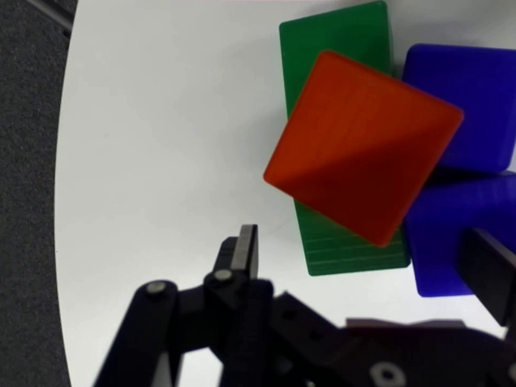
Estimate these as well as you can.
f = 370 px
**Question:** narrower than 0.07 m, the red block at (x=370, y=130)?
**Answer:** yes

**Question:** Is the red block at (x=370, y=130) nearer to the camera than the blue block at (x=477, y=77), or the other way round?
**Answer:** the red block

